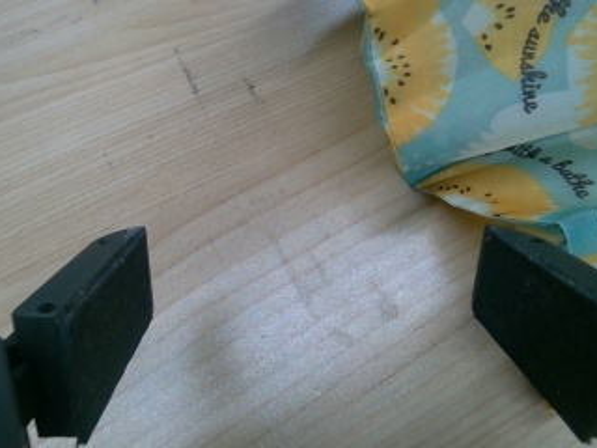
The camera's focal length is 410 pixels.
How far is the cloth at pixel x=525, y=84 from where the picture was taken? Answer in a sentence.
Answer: From the viewpoint of this photo, the cloth at pixel x=525, y=84 is 11 centimetres away.
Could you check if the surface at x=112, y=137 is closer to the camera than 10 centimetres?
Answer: No
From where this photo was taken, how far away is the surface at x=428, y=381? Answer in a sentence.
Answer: The camera sees the surface at x=428, y=381 at a depth of 12 centimetres.
